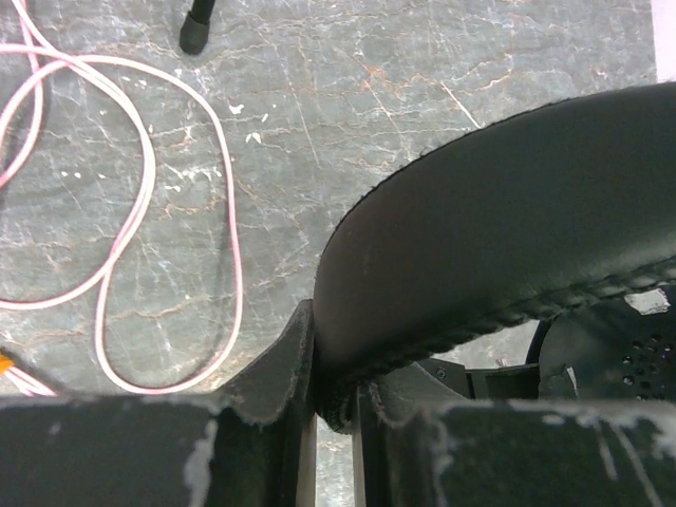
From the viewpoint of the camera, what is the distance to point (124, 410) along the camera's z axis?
0.034m

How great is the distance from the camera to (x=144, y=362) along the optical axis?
0.979 feet

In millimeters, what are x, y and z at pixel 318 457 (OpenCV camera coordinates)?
(-15, 158, 351)

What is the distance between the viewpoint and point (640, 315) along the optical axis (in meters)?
0.169

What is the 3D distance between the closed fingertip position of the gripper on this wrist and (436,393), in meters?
0.073

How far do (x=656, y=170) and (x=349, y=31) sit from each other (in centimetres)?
37.8

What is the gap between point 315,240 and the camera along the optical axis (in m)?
0.363

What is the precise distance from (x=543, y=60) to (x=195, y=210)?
16.95 inches

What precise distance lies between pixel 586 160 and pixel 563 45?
1.875ft

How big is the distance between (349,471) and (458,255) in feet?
1.109

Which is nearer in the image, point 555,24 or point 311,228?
point 311,228

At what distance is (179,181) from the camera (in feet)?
1.041

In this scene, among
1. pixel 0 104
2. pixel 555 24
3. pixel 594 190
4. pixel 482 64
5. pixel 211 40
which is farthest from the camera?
pixel 555 24

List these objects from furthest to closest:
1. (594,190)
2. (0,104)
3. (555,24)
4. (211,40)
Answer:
(555,24) → (211,40) → (0,104) → (594,190)

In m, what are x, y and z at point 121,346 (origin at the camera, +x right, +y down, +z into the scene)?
(-0.139, 0.060, 0.293)

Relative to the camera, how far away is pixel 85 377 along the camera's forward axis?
0.282 metres

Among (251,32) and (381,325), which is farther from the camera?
(251,32)

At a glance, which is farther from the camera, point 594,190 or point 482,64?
point 482,64

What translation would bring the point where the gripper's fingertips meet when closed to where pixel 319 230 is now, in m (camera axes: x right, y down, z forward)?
(-0.014, -0.037, 0.216)

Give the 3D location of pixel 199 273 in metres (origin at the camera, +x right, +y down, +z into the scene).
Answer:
(-0.097, 0.014, 0.319)

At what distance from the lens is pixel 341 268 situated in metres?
0.092

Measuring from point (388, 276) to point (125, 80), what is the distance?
0.974 feet

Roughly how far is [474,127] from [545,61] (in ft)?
0.491

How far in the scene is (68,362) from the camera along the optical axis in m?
0.278

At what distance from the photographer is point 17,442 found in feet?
0.106

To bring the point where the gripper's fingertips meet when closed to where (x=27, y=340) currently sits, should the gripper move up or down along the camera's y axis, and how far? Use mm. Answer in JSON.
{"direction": "down", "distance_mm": 33}

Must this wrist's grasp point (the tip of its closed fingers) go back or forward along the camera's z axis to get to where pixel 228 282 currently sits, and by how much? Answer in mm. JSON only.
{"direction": "forward", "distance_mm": 179}
